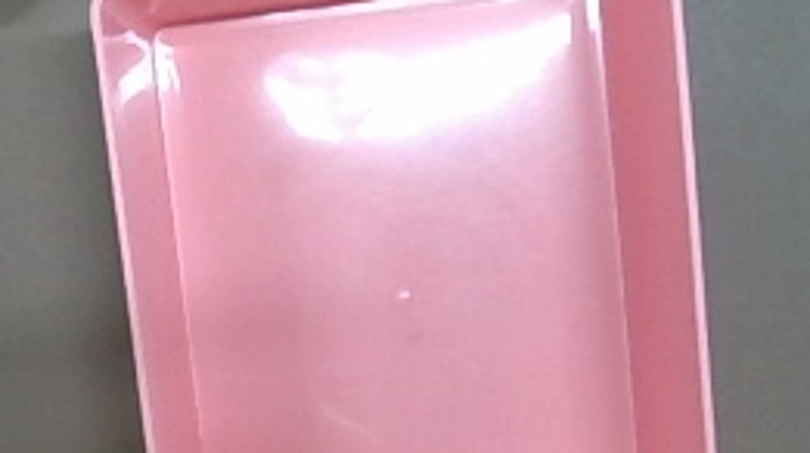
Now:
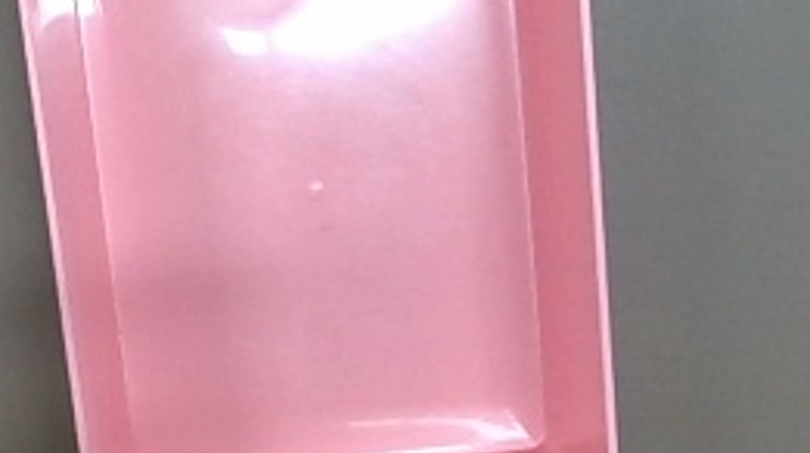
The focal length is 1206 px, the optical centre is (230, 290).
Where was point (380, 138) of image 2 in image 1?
[469, 245]
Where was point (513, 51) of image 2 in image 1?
[608, 156]
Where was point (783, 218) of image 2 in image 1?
out of view
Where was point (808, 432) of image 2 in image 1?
out of view
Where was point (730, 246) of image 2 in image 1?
out of view
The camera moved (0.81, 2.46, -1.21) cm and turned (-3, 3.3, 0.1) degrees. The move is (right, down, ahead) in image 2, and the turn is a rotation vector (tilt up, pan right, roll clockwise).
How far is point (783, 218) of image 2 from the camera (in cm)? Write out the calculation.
Match in image 1: out of view, so can't triangulate
Depth ~ 61.7 cm
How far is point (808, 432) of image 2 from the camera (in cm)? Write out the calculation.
Match in image 1: out of view, so can't triangulate
Depth ~ 63.6 cm
